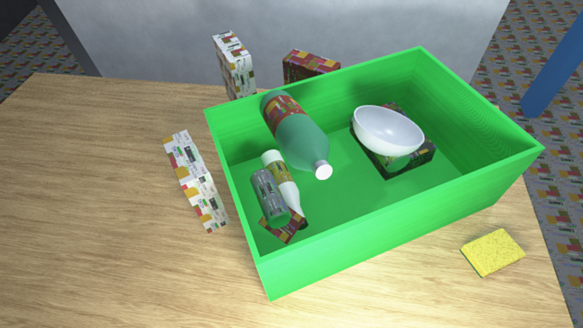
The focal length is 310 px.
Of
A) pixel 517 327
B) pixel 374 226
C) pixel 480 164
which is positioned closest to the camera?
pixel 374 226

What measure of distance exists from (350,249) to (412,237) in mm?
195

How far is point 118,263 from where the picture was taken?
2.433 ft

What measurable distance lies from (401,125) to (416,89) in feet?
0.689

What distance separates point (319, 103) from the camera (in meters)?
0.851

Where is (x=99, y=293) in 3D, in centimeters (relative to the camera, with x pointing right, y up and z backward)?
(-42.9, -29.0, -70.1)

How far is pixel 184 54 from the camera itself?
1.411 meters

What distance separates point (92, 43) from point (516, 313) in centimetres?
181.2

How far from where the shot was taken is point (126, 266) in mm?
737

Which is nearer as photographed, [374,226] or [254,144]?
[374,226]

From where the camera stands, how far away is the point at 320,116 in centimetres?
89.2

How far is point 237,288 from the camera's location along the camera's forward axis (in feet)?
2.277

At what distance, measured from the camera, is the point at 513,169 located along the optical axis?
64.1 cm

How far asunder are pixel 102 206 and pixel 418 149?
2.797 feet

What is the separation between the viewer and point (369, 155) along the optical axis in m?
0.883

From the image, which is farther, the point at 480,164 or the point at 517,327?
the point at 480,164

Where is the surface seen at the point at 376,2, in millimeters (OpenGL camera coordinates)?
(297, 566, -1100)

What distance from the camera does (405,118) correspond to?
0.762 meters

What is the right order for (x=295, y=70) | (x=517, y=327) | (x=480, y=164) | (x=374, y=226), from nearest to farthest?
(x=374, y=226) < (x=517, y=327) < (x=480, y=164) < (x=295, y=70)

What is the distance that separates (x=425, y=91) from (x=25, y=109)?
52.35 inches

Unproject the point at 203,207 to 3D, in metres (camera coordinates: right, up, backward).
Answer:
(-0.195, -0.096, -0.695)

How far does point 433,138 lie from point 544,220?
4.045 feet
